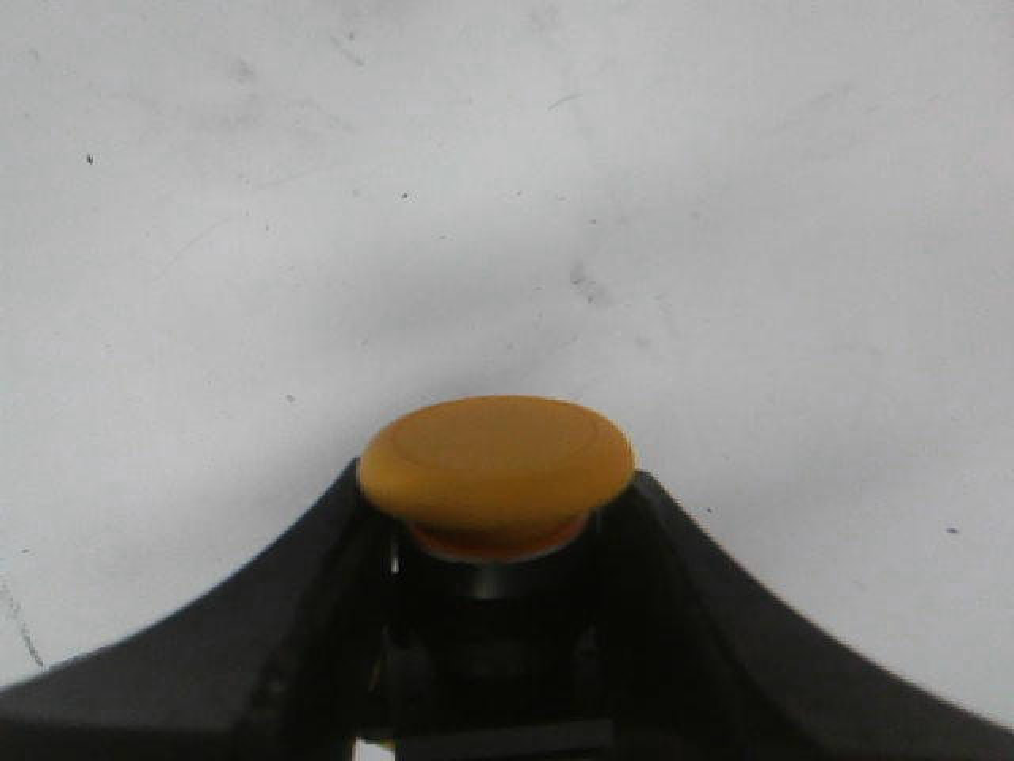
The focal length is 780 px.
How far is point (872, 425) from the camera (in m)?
0.23
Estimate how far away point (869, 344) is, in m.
0.23
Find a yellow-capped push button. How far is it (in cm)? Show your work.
Location: (491, 476)
Edge pixels: (358, 477), (631, 477)
Apparent size = 631 − 358 = 273 px
Real size ≈ 3.8 cm
Depth = focal length × real size / apparent size = 780 × 3.8 / 273 = 10.9 cm
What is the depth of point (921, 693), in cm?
6.7
